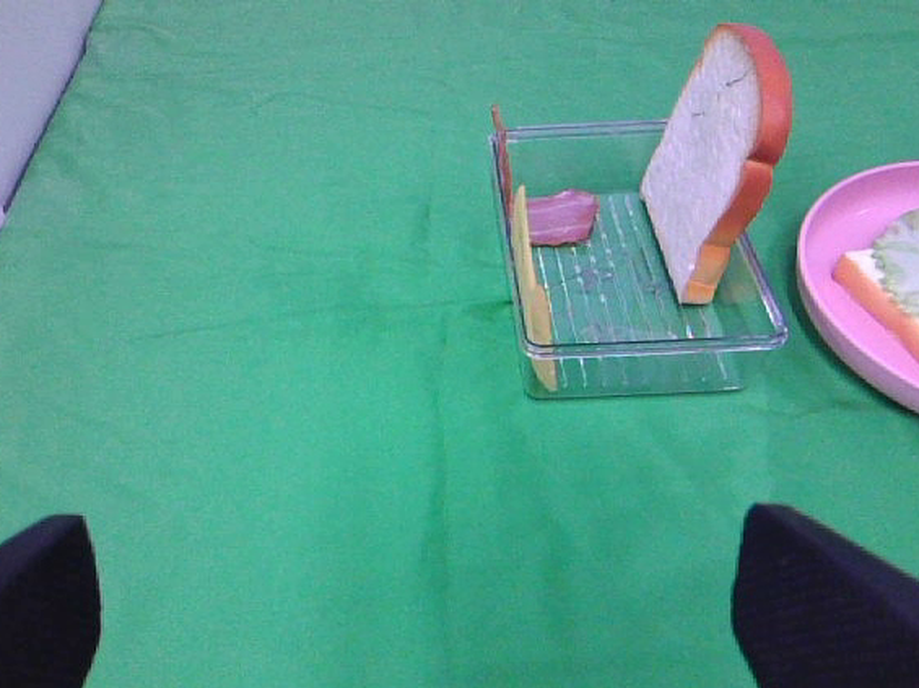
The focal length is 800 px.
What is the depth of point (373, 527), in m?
0.393
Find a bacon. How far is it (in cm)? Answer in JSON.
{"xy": [565, 215], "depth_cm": 52.4}
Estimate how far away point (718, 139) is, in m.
0.437
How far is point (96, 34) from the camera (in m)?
0.698
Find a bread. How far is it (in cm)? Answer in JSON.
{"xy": [708, 171], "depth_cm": 44.6}
